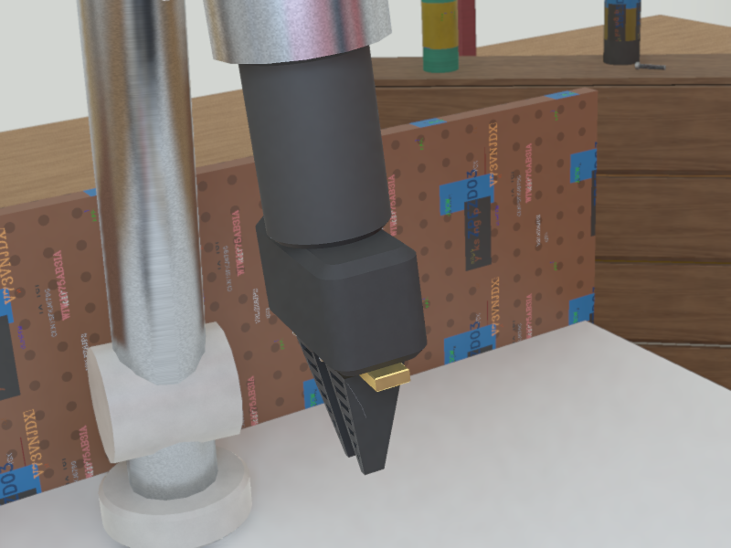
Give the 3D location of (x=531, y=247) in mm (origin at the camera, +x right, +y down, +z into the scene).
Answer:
(171, -28, 1318)

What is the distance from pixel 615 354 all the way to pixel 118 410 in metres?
0.560

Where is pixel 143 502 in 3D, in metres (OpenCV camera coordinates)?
(-0.176, 0.182, 1.015)

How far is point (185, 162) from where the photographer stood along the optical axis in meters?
0.905

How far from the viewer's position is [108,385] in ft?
3.164

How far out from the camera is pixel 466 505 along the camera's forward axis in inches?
41.44

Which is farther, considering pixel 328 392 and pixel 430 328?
pixel 430 328

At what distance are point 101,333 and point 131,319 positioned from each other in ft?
0.502

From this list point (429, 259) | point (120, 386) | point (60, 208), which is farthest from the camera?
point (429, 259)

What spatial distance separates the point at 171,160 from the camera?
89.2 cm

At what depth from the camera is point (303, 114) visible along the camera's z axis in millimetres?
492

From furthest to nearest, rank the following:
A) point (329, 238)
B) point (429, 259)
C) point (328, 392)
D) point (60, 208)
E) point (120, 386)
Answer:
point (429, 259), point (60, 208), point (120, 386), point (328, 392), point (329, 238)

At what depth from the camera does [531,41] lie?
608.9 cm

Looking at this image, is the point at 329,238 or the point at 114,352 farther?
the point at 114,352

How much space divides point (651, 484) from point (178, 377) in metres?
0.405

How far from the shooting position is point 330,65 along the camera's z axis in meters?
0.488

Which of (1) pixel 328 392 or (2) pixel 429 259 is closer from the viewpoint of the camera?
(1) pixel 328 392

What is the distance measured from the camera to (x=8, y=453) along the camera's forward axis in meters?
1.078

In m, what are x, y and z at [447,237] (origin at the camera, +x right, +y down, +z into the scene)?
(0.081, -0.036, 1.257)

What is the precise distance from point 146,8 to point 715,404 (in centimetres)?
66.4

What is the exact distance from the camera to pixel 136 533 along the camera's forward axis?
100.3 centimetres

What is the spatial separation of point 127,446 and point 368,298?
526 mm

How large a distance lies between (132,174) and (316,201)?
411 millimetres
